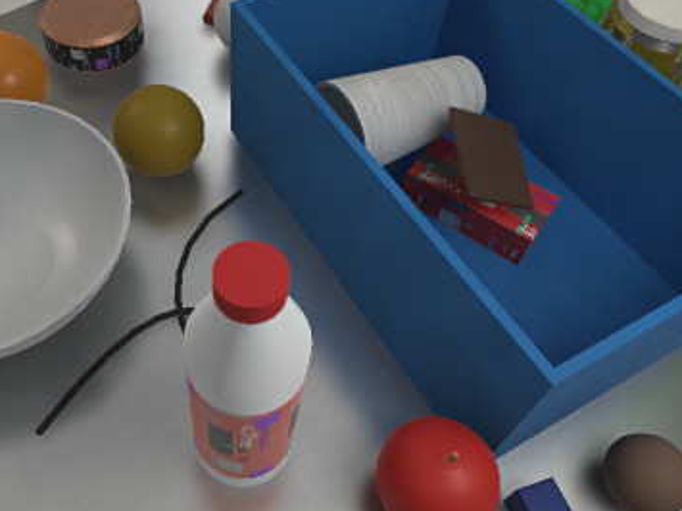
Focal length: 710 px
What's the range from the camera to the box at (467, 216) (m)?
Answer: 0.497 meters
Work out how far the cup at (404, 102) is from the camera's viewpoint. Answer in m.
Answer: 0.464 meters
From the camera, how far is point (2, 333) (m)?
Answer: 0.417 meters
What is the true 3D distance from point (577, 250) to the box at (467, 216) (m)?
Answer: 0.083 meters
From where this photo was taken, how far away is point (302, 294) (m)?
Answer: 0.472 meters
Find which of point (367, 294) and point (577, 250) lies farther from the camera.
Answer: point (577, 250)
